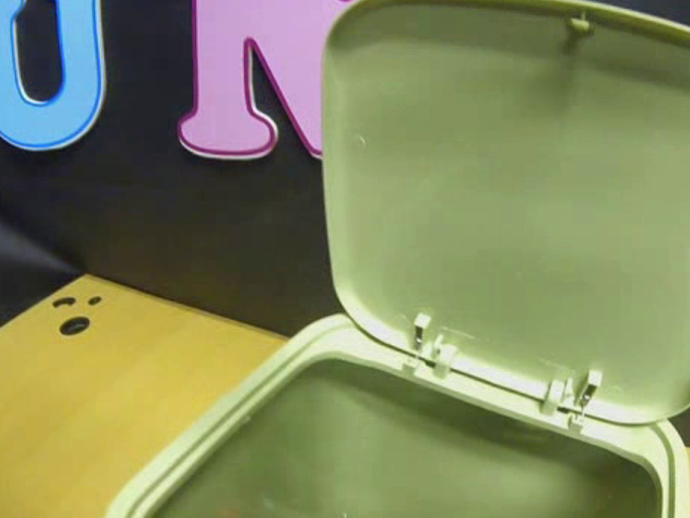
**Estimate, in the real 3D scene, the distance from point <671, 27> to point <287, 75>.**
13.3in

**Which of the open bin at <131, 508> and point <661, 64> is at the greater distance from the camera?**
The open bin at <131, 508>

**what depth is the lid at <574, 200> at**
6.2in

